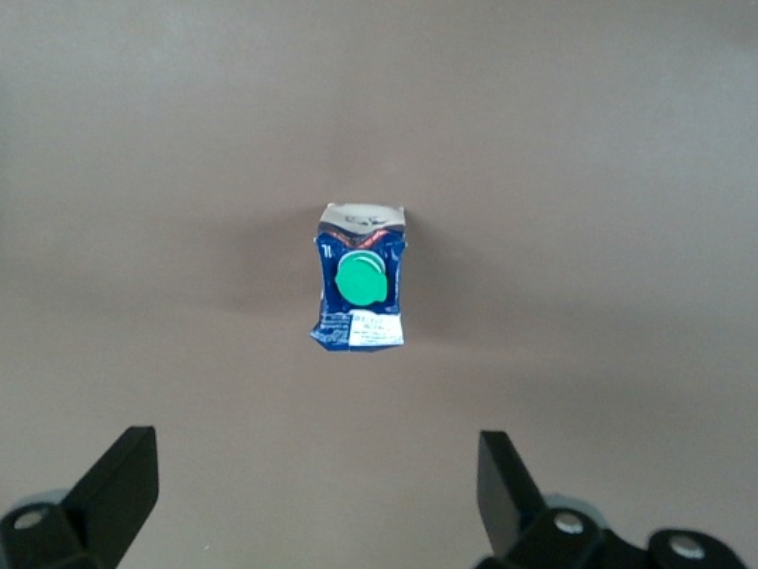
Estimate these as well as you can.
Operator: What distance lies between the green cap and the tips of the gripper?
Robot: Approximately 18.8cm.
